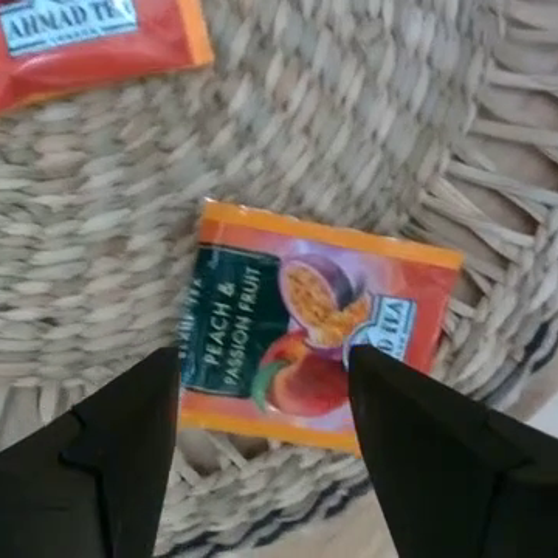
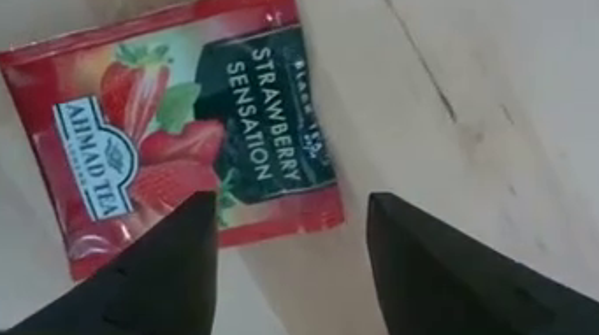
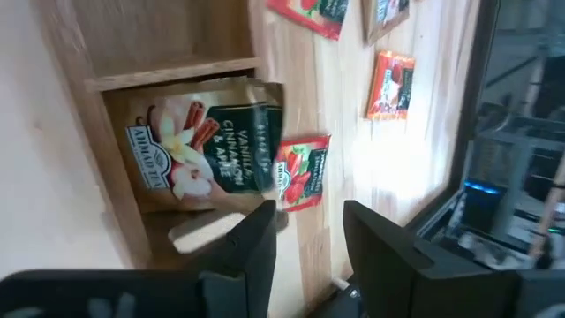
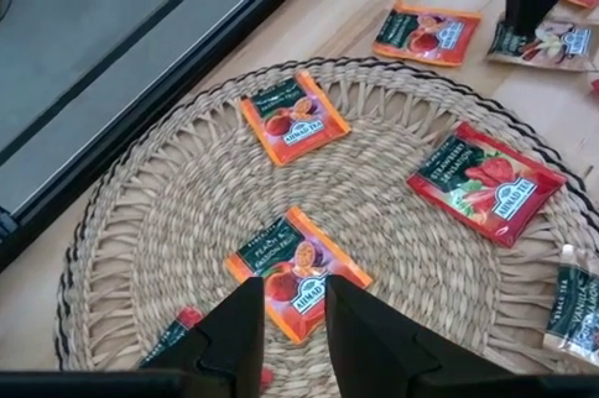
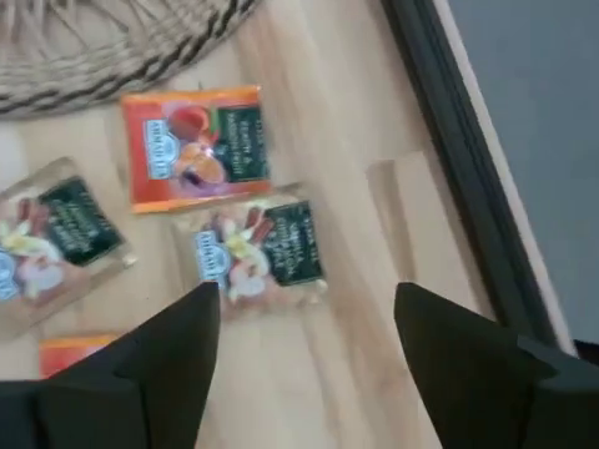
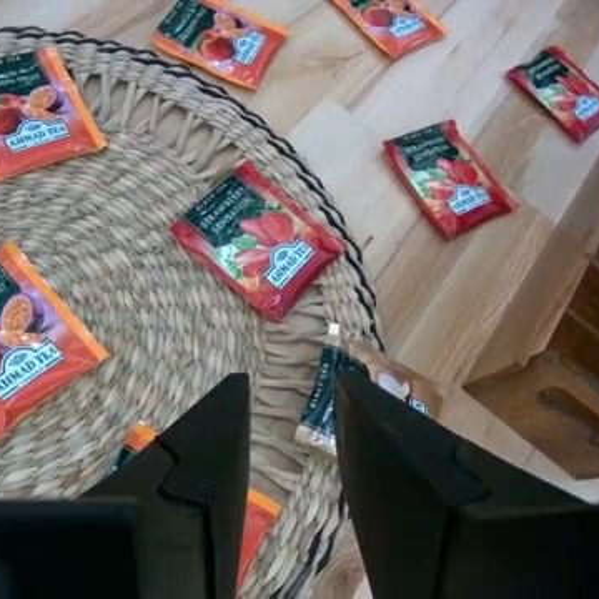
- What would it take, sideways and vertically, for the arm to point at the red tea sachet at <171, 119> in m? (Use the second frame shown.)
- left: 0.029 m and up: 0.004 m
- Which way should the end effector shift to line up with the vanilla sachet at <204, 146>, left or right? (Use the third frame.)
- left
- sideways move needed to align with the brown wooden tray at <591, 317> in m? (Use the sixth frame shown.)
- right: 0.188 m
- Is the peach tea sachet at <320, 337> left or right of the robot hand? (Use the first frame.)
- right
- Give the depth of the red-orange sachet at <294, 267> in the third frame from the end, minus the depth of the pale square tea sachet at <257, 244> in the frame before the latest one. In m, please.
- 0.039 m
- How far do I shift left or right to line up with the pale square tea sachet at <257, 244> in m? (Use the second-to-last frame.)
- left: 0.018 m
